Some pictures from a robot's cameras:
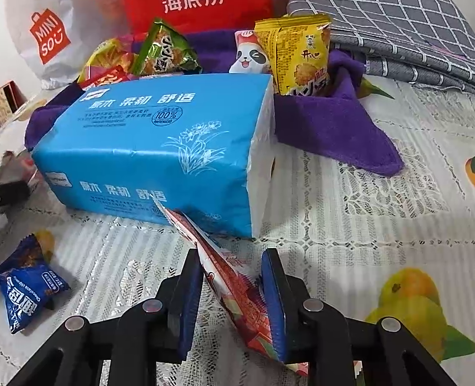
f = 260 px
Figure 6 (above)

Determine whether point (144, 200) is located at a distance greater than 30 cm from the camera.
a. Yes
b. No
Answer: b
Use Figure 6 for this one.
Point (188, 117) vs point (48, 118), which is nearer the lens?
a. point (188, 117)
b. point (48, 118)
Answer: a
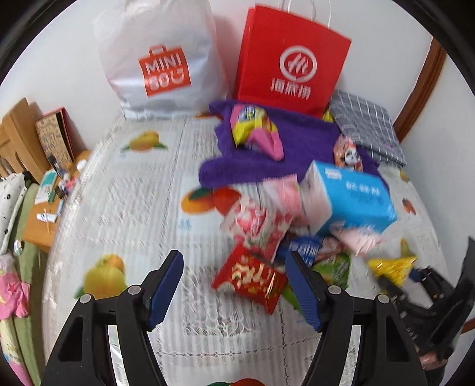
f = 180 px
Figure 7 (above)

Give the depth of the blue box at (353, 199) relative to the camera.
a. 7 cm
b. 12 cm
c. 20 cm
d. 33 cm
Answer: c
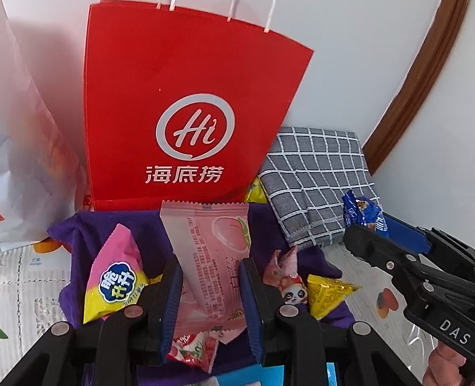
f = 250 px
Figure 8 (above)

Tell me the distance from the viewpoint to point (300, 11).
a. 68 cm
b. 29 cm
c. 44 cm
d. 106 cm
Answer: b
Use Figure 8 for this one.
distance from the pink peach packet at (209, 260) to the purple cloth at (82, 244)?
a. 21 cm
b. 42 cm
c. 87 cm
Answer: a
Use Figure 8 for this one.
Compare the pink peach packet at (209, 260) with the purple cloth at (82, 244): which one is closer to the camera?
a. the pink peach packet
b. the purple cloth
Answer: a
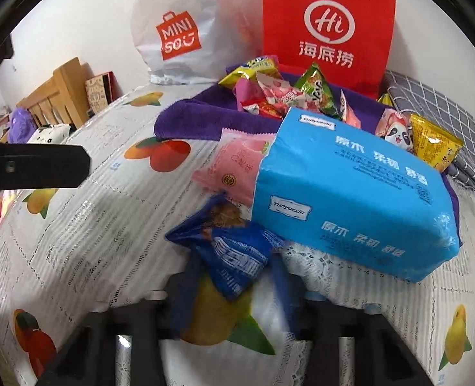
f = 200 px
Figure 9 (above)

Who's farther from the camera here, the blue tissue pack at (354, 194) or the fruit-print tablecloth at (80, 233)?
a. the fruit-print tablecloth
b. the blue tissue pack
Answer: a
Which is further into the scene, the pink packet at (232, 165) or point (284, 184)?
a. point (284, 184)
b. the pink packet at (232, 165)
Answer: b
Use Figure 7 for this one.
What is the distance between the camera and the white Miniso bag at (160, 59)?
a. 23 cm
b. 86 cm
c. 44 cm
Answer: a
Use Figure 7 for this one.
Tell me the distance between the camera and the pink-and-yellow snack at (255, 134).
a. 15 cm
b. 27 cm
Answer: b
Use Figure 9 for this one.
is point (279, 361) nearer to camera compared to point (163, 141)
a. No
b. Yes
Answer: b
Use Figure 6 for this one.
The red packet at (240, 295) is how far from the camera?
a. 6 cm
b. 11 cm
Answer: b
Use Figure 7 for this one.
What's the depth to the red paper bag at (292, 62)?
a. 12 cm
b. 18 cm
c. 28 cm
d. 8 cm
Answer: c
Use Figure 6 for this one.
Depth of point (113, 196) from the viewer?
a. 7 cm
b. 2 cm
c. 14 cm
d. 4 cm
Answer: c
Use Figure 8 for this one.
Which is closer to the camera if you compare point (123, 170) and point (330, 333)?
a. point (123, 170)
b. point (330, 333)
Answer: b
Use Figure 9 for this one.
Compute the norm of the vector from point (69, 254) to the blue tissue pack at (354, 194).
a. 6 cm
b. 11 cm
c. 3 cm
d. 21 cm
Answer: d
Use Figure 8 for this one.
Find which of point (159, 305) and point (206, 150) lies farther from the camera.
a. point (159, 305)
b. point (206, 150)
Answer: b
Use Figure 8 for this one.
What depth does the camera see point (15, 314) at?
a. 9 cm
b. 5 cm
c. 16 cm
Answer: c
